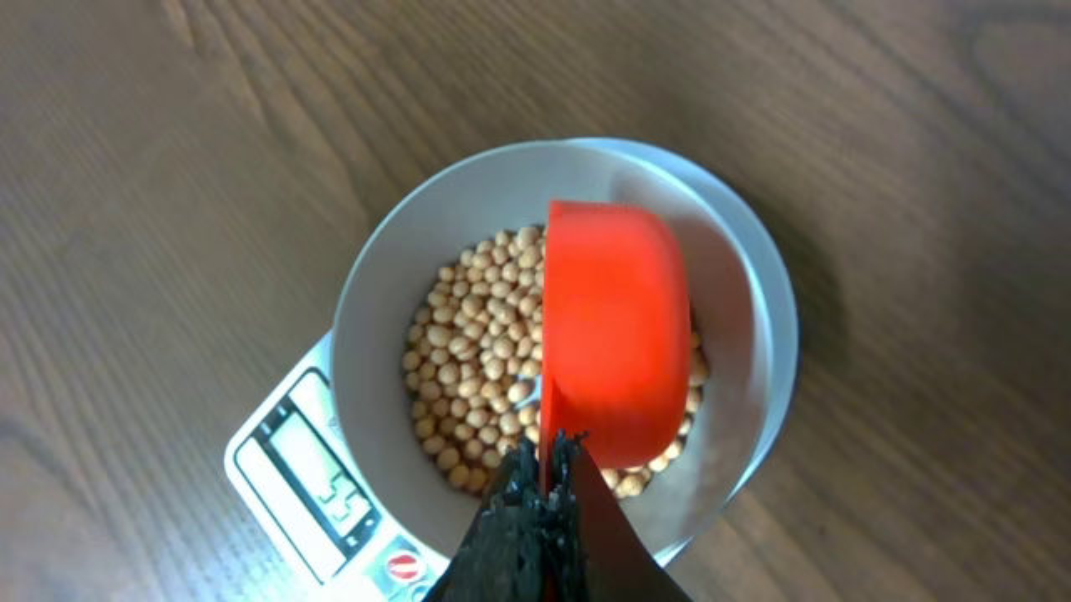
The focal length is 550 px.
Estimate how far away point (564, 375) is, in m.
0.102
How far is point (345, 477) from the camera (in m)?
0.212
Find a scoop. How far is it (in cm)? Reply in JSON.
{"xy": [614, 285], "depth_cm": 10.6}
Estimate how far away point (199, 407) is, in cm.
25.0
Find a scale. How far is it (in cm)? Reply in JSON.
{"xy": [347, 550], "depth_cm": 20.8}
